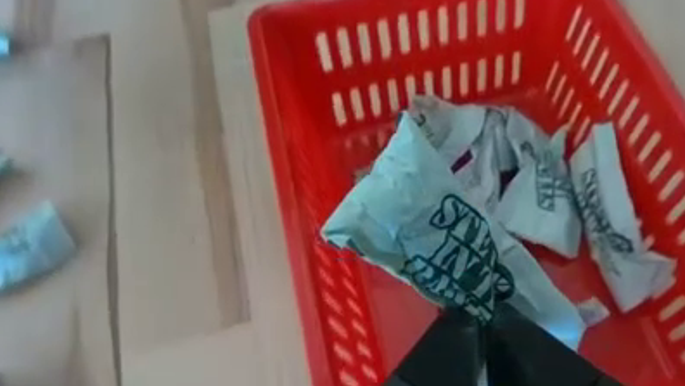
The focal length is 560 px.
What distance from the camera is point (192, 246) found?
8.33 inches

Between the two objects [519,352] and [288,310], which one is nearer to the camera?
[519,352]

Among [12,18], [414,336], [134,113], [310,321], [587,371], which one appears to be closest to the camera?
[587,371]

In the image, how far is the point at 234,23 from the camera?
27.5 cm

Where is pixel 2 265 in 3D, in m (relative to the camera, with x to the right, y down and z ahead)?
(-0.113, 0.025, 0.206)

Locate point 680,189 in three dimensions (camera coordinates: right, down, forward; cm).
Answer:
(9.6, -0.1, 14.6)

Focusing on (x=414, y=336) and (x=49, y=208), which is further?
(x=49, y=208)

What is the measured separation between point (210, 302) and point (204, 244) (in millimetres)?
23

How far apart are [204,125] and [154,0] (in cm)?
8.7

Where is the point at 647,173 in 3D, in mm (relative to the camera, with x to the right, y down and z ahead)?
(93, -6, 159)

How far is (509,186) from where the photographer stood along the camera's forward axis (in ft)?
0.62

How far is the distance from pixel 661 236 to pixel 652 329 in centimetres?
3.1

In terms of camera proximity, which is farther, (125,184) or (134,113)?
(134,113)

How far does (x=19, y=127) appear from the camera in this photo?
25.6 centimetres

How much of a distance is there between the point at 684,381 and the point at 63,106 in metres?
0.26

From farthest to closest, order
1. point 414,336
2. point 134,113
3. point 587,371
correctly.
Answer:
point 134,113 > point 414,336 > point 587,371

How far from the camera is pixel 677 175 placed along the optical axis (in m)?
0.15

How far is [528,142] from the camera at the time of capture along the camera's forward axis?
7.71 inches

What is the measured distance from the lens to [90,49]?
0.909 ft

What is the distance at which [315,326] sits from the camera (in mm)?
127

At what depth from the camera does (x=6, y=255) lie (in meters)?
0.21
